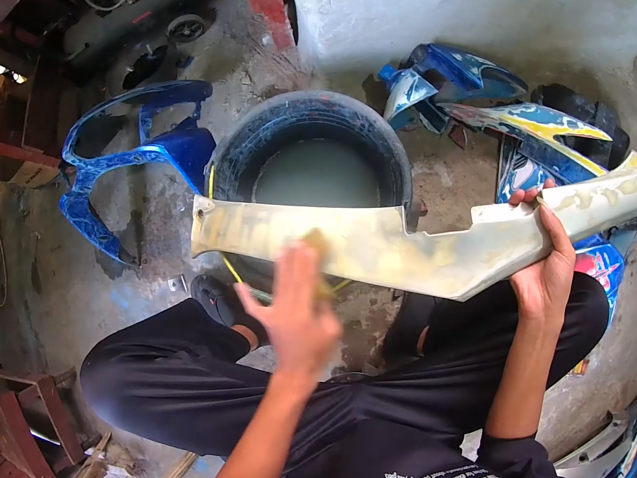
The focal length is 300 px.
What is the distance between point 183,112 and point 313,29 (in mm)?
520

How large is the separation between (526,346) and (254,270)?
394 millimetres

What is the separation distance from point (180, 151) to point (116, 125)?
51.9cm

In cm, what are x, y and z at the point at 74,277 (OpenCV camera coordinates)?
(-85.5, 12.0, 79.8)

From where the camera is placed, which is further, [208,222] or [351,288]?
[351,288]

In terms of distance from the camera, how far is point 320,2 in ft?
1.177

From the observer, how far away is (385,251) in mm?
340

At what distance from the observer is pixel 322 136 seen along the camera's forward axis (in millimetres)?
607

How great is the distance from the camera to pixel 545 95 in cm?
58.7

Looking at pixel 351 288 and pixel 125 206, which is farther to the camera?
pixel 125 206

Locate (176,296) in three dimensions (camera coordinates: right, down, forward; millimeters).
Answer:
(-390, 153, 751)

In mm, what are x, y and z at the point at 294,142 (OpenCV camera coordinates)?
(-48, -200, 606)

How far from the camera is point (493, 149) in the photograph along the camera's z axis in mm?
656

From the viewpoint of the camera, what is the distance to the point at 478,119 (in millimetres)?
594

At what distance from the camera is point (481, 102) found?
2.231 ft

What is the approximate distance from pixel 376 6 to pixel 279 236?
0.418 metres

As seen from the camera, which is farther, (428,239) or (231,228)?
(231,228)

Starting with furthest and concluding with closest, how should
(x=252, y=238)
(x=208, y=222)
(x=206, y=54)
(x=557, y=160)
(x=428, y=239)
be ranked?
(x=206, y=54) > (x=557, y=160) > (x=208, y=222) > (x=252, y=238) > (x=428, y=239)

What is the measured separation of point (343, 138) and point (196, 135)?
0.988ft

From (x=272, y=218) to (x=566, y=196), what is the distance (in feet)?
1.206

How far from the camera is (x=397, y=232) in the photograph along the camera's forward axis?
1.069 ft

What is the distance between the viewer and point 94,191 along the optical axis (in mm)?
794

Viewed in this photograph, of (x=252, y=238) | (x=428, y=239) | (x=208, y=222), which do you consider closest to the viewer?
(x=428, y=239)
